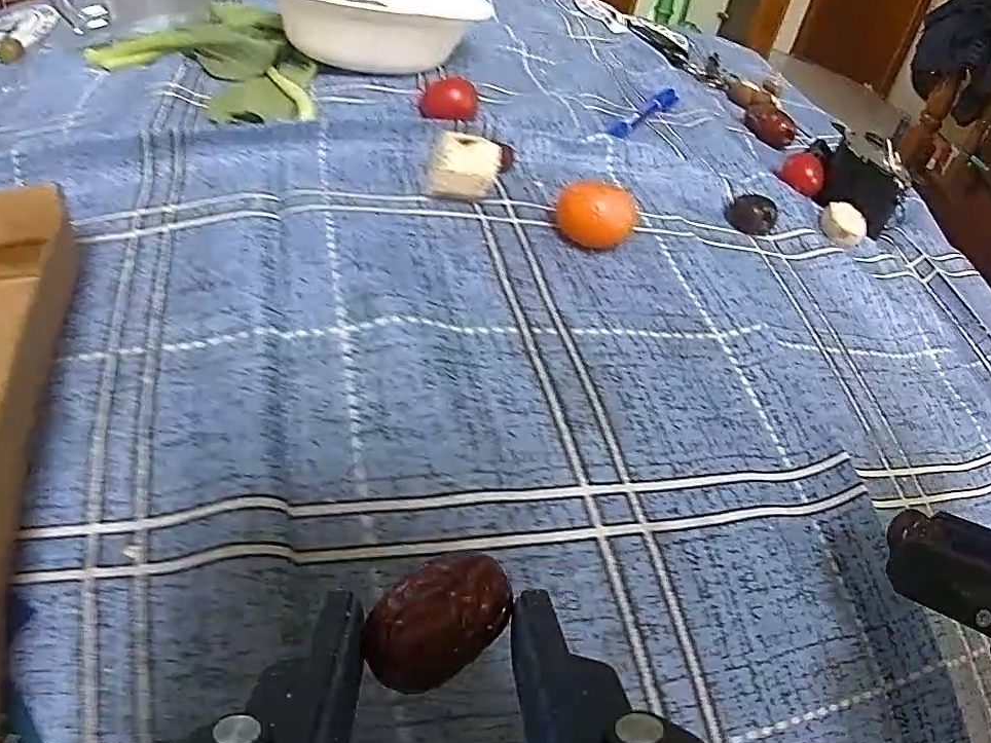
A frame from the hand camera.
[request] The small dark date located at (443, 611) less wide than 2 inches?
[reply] Yes
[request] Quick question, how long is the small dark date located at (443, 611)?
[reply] 1.2 inches
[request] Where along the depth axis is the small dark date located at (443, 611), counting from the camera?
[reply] 4.3 inches
